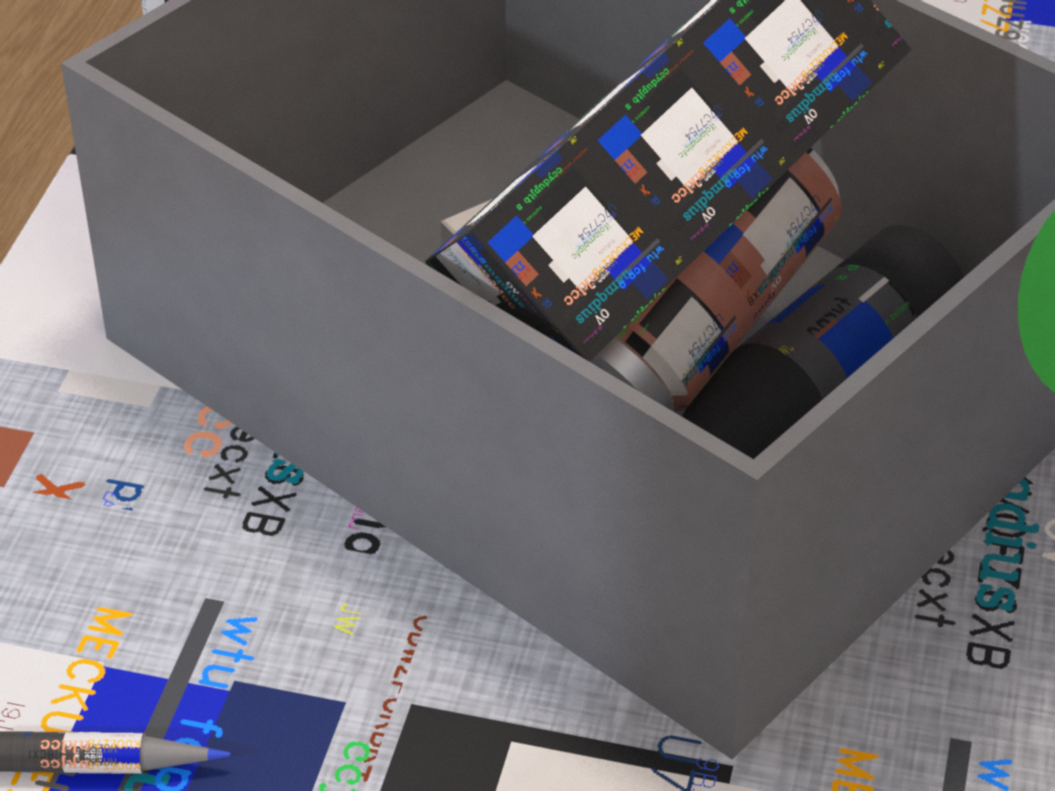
[request] Estimate how far from the lens the box seen at [667, 163] is. Round it. Tell me briefly.
[reply] 101 centimetres or so.
[request] Could you work out the distance between the box seen at [667, 163] and the spot at pixel [228, 278]? Round it. Tell me briefly.
[reply] 22 centimetres
[request] What depth would a depth sensor at the camera report for the spot at pixel [743, 701]? Round it. Answer in a sentence.
[reply] The depth is 101 centimetres.
[request] I want to know how far the spot at pixel [738, 614] is from the camera. Round it. Tell me briefly.
[reply] Estimated at 97 centimetres.
[request] depth of the spot at pixel [250, 254]
Round it. Tell me briefly.
[reply] Around 108 centimetres.
[request] So is the spot at pixel [228, 278] further from the camera than 49 centimetres, would you say? Return a boolean.
[reply] true
[request] Estimate the distance from the camera to the spot at pixel [212, 234]. Round it. Tell me briefly.
[reply] About 110 centimetres.
[request] How much larger is the depth of the spot at pixel [410, 61] than that of the spot at pixel [777, 426]? Round it. Answer in a sentence.
[reply] That's about 19 centimetres.
